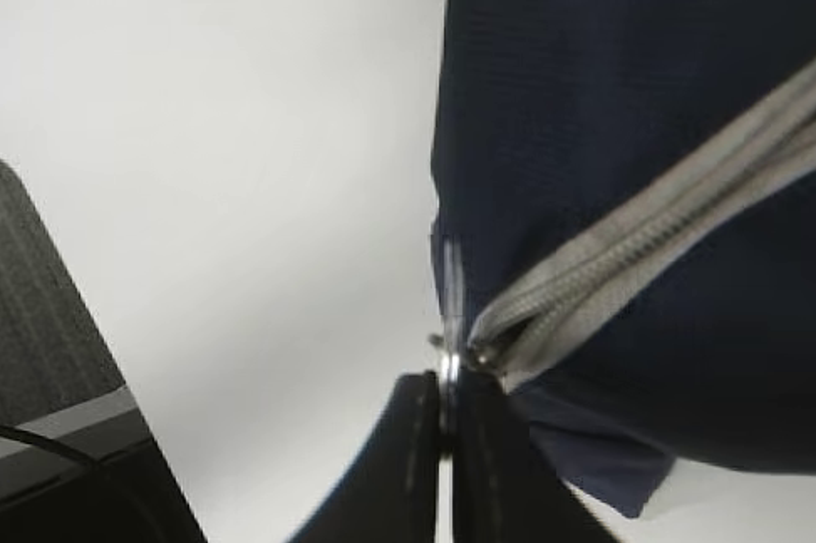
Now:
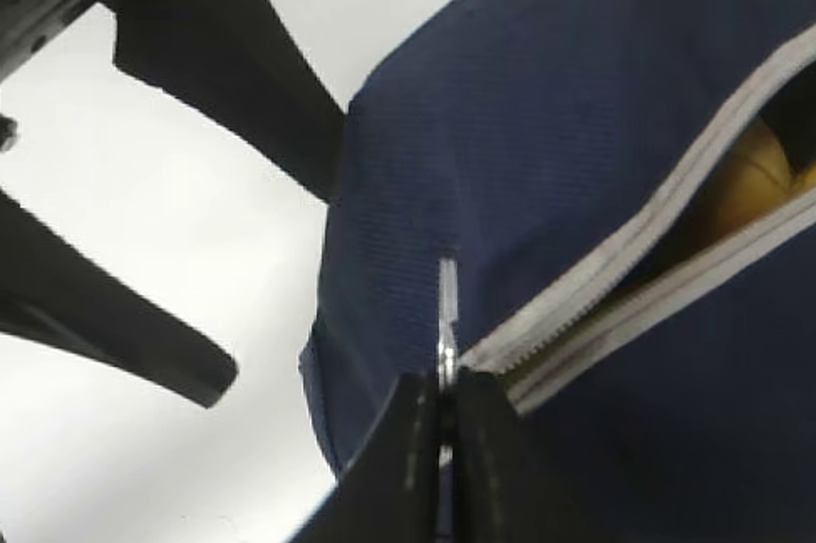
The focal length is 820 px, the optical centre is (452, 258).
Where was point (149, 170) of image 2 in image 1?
[284, 25]
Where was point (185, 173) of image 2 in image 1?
[320, 28]
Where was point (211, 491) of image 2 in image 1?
[347, 365]
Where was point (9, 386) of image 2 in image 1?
[145, 248]
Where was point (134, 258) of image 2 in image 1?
[268, 120]
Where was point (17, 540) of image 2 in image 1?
[154, 402]
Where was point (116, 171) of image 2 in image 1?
[249, 27]
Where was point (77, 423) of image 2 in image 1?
[213, 288]
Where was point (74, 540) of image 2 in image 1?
[210, 406]
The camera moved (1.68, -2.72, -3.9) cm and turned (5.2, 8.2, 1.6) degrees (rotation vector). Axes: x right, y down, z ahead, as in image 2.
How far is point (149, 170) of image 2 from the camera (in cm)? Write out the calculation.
Match in image 1: (284, 25)
Lens distortion: small
With the camera's turn undone = (284, 25) rotated by (-5.2, -8.2, -1.6) degrees = (157, 102)
Shift in y = 102 - 170 = -68 px
Pixels from centre = 102 - 258 = -156 px
Depth = (focal length × move down - pixels from centre × move ahead) / shift = (820 × (-2.72) - (-156) × (-3.9)) / (-68) = (-2230.4 - 608.4) / (-68) = -2838.8 / (-68) = 41.7 cm
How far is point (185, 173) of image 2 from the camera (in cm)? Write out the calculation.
Match in image 1: (320, 28)
Lens distortion: small
With the camera's turn undone = (320, 28) rotated by (-5.2, -8.2, -1.6) degrees = (195, 106)
Shift in y = 106 - 173 = -67 px
Pixels from centre = 106 - 258 = -152 px
Depth = (focal length × move down - pixels from centre × move ahead) / shift = (820 × (-2.72) - (-152) × (-3.9)) / (-67) = (-2230.4 - 592.8) / (-67) = -2823.2 / (-67) = 42.1 cm
